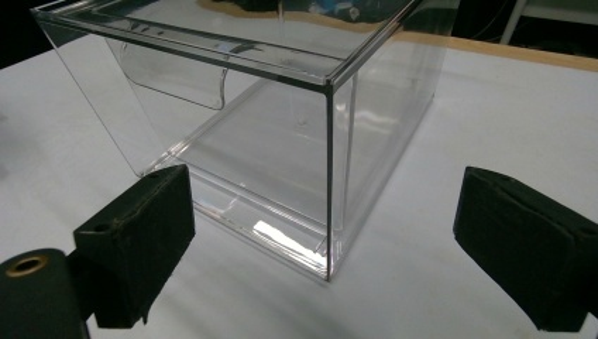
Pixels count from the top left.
1. What's the extra depth of the surface at (474, 137) beyond the surface at (491, 249)?
0.147 metres
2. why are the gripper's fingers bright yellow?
they aren't yellow, they're a very dark, nearly black colour.
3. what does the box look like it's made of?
it looks like clear plastic, maybe acrylic.
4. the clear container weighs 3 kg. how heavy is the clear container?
3 kg
5. How far is the tabletop at pixel (494, 106) from me, looking through this camera?
0.251 metres
6. Compute the depth of the surface at (224, 191) in camera coordinates.
0.206 metres
7. Say the depth of the surface at (147, 218).
0.069 metres
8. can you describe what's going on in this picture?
a see-through box sits on a pale tabletop, with a pair of dark gripper fingers reaching in from either side at the front. the fingers are open and not holding anything. the background behind the table is mostly dark.
